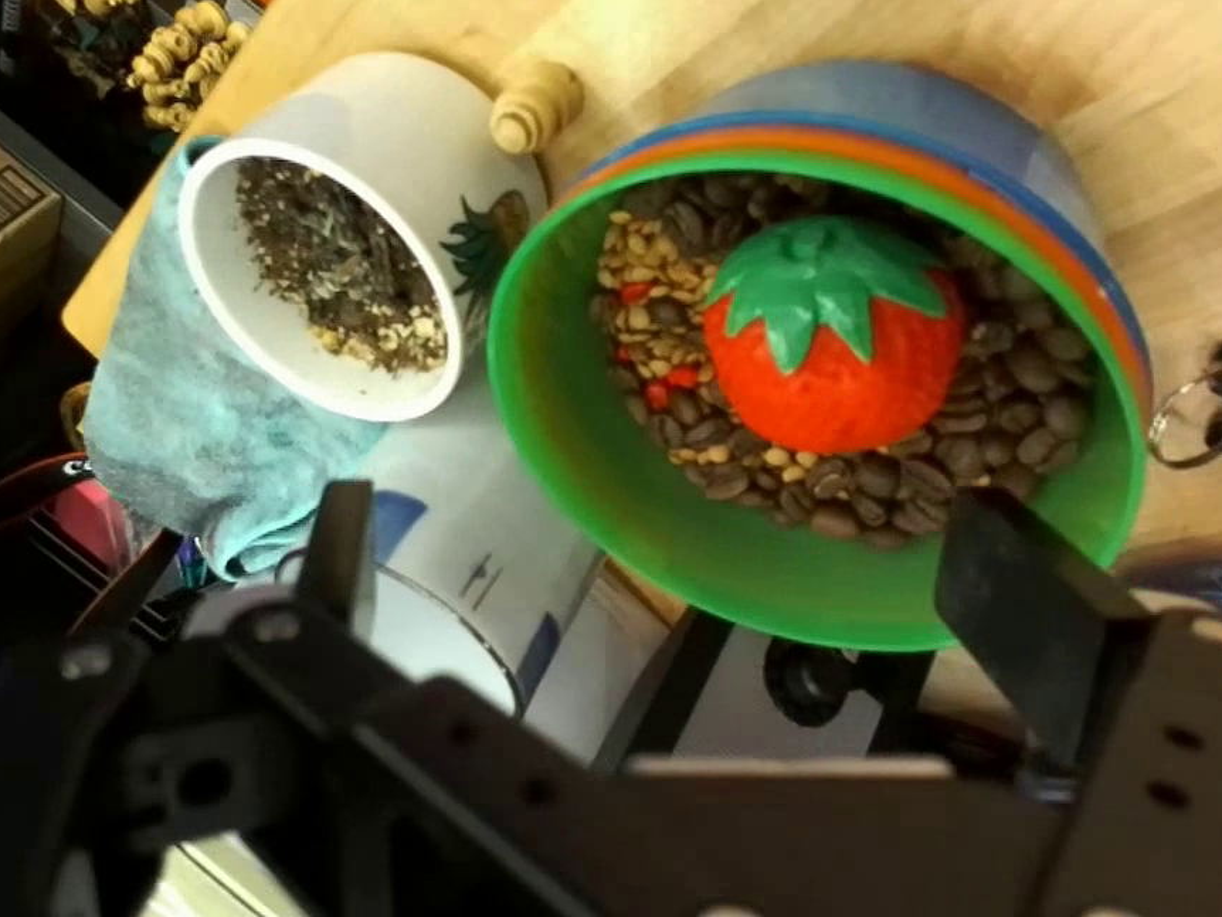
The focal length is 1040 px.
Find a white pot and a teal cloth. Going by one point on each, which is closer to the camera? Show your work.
White pot: at (384, 121), depth ≈ 23.6 cm
Teal cloth: at (220, 454), depth ≈ 39.5 cm
Comparison: 23.6 < 39.5
Answer: white pot
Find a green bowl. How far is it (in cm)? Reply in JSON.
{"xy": [813, 588], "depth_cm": 23.4}
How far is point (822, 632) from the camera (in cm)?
22.7
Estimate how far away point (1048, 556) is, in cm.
13.3
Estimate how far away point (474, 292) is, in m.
0.238
